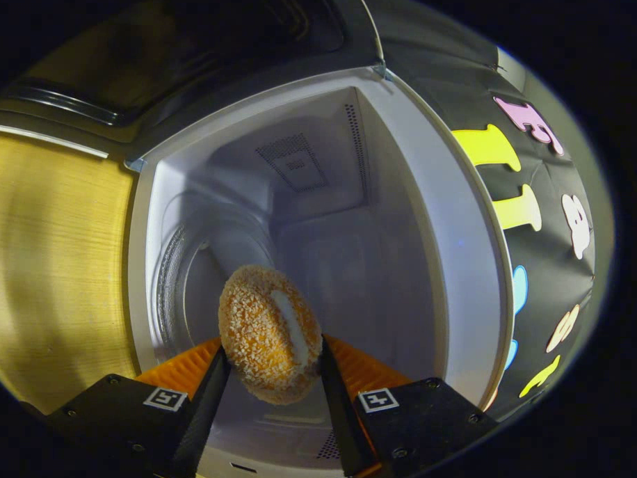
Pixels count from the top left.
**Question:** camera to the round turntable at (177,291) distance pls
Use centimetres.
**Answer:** 14.2cm.

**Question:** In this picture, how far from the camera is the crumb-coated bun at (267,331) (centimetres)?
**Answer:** 10.2cm.

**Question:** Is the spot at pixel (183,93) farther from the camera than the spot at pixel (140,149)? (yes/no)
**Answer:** No.

